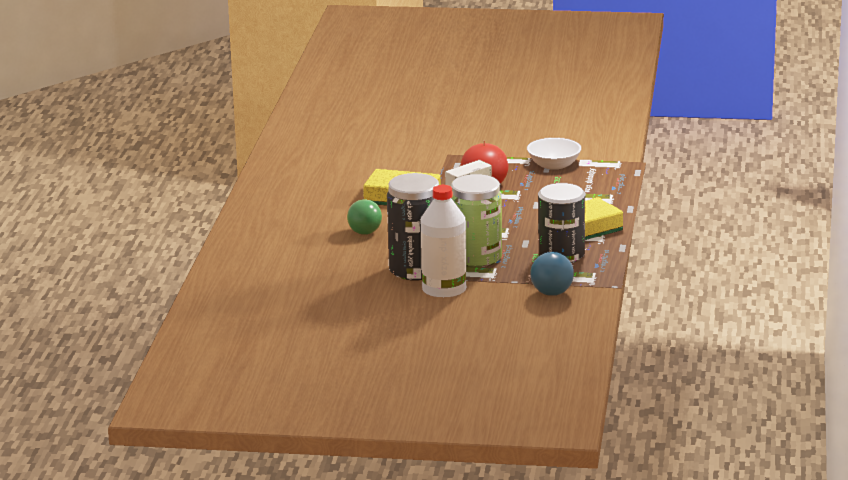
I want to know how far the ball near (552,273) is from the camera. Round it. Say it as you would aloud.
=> Thirteen feet
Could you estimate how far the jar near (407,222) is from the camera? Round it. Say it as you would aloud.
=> Thirteen feet
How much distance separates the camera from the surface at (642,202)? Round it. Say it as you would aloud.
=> Twenty feet
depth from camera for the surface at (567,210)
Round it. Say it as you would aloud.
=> Thirteen feet
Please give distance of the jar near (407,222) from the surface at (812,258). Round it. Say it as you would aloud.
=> Seven feet
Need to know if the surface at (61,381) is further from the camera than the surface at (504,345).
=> Yes
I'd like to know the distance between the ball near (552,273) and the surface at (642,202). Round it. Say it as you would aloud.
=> Seven feet
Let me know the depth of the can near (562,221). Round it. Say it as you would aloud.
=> Thirteen feet
